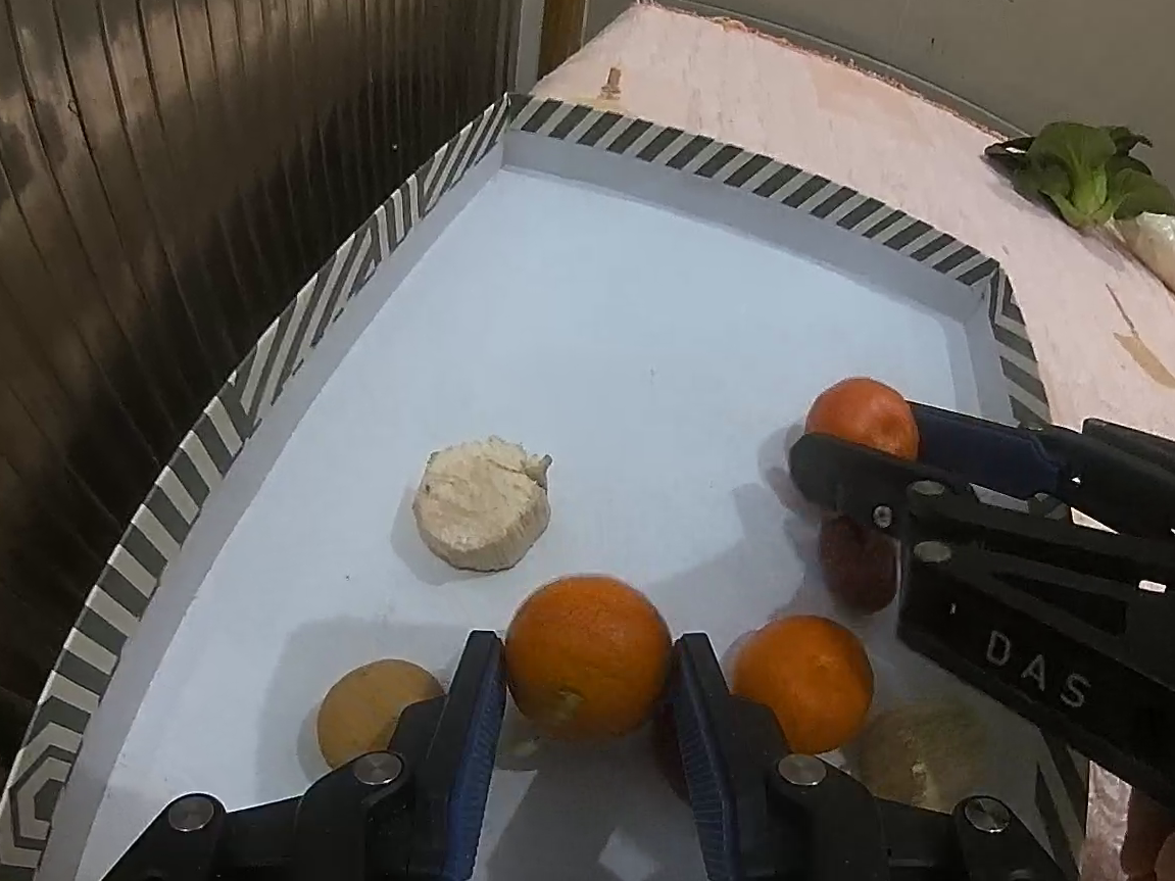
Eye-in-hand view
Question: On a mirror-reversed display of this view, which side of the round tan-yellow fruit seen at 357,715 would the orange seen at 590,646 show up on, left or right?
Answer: left

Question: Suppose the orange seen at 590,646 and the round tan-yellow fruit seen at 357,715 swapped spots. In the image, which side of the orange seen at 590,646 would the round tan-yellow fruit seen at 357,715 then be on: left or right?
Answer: right

